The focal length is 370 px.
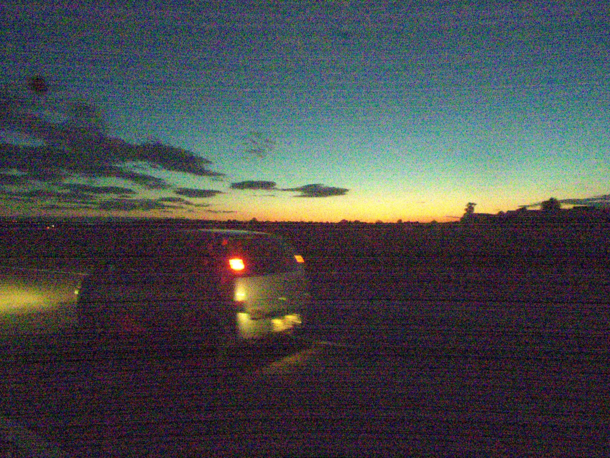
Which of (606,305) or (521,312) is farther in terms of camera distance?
(606,305)

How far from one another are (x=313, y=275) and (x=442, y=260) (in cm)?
1169

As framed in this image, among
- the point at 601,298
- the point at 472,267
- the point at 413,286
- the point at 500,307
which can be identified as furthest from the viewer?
the point at 472,267

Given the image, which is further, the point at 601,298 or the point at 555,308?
the point at 601,298

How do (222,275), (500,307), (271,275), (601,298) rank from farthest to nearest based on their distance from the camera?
1. (601,298)
2. (500,307)
3. (222,275)
4. (271,275)

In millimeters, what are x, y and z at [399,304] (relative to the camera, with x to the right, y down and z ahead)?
(2189, 1678, 8544)

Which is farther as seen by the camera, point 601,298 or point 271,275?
point 601,298

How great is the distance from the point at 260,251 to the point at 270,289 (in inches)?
19.4

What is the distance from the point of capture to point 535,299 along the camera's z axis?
29.9 ft

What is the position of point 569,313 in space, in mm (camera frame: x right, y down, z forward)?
(5395, 1653, 7386)

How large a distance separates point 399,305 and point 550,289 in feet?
17.3

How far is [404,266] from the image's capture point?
43.3ft

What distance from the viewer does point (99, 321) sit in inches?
279

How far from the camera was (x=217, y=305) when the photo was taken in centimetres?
433

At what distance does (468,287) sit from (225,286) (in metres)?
9.32

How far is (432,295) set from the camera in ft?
32.5

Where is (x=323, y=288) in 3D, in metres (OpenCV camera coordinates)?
(0.21, 0.62, 4.05)

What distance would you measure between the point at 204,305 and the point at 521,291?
9.56 meters

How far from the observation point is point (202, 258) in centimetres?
473

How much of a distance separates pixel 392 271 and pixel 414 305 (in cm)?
508

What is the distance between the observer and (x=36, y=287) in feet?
39.1

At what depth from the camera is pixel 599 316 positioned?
7145 millimetres

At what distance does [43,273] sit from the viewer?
55.5 feet
